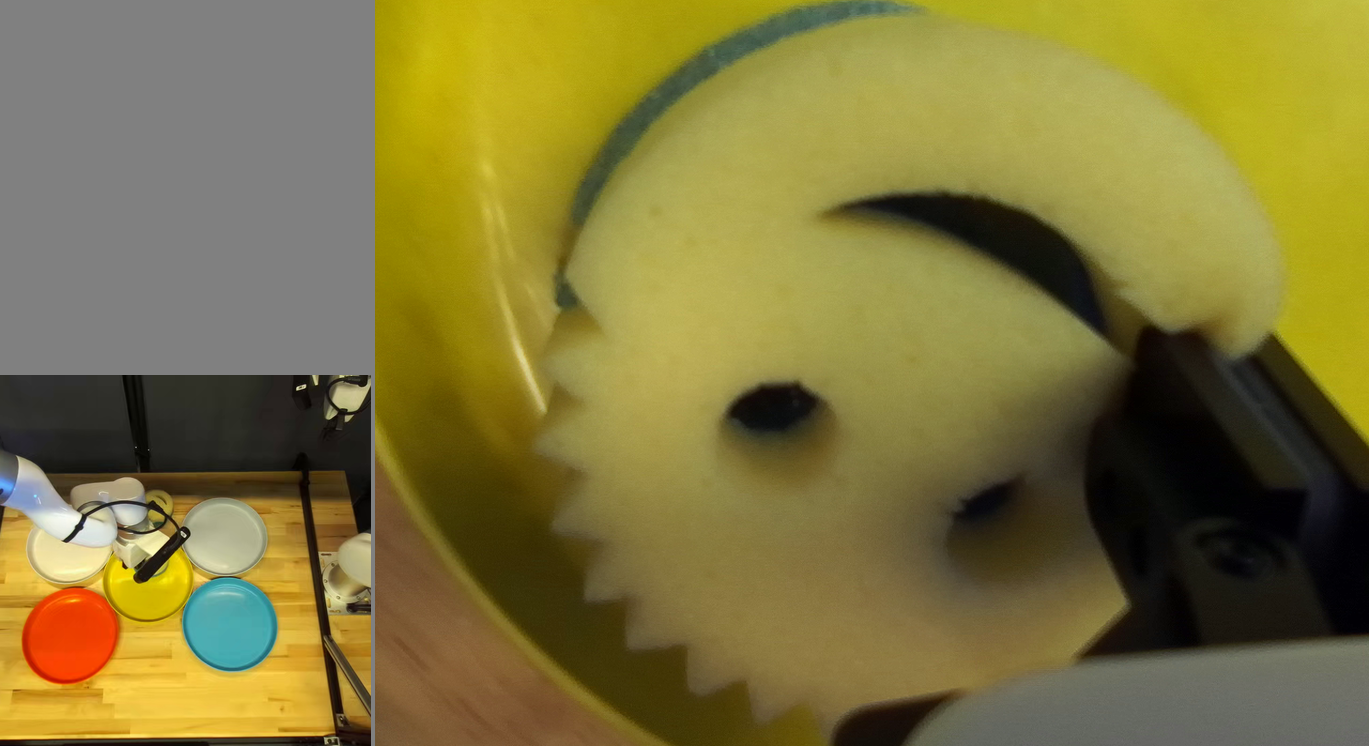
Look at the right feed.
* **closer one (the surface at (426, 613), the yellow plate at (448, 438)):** the yellow plate at (448, 438)
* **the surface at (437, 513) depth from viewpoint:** 155 mm
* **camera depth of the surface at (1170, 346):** 148 mm
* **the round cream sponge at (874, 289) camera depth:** 142 mm
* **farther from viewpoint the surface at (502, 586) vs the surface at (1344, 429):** the surface at (502, 586)
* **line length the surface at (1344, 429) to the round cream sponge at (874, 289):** 55 mm
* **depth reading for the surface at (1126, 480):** 141 mm
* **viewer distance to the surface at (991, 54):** 131 mm
